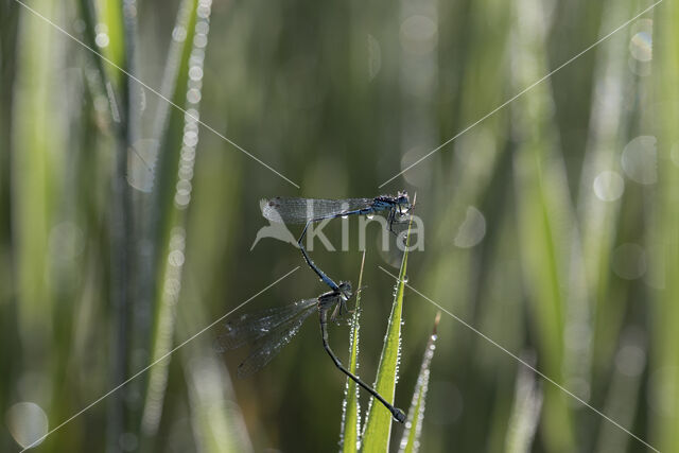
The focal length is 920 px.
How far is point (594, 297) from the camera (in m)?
0.157
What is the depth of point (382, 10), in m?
0.234
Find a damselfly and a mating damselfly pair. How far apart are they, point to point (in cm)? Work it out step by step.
Damselfly: at (283, 331), depth ≈ 17.2 cm
Mating damselfly pair: at (326, 305), depth ≈ 16.8 cm
Difference across the image ≈ 1.0 cm
Depth difference = 17.2 - 16.8 = 0.4 cm
Distance = sqrt(difference across the image^2 + depth difference^2) = sqrt(1.0^2 + 0.4^2) = 1.1 cm
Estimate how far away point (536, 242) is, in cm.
16.0
